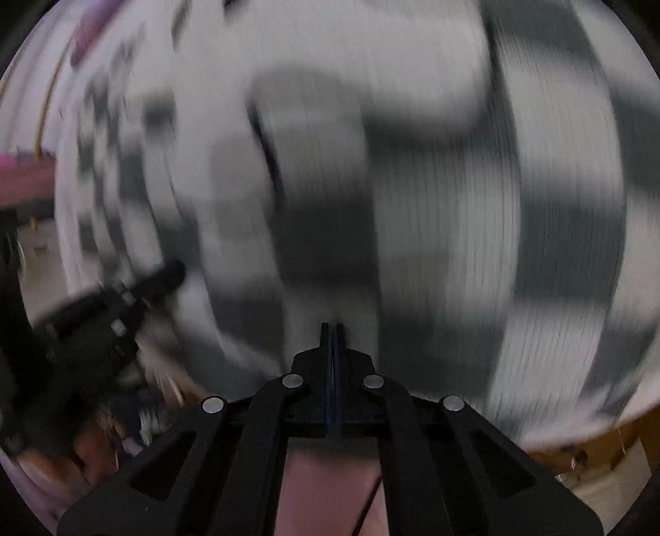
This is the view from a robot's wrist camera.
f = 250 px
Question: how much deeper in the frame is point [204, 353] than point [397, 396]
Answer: 5.2 in.

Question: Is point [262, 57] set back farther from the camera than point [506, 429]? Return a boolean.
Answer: True

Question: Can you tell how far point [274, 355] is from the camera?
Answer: 6.5 in.

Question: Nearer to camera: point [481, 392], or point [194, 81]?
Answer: Point [481, 392].

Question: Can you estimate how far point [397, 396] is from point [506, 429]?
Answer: 4.4 in.

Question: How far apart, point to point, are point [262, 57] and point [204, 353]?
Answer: 9.6 in.

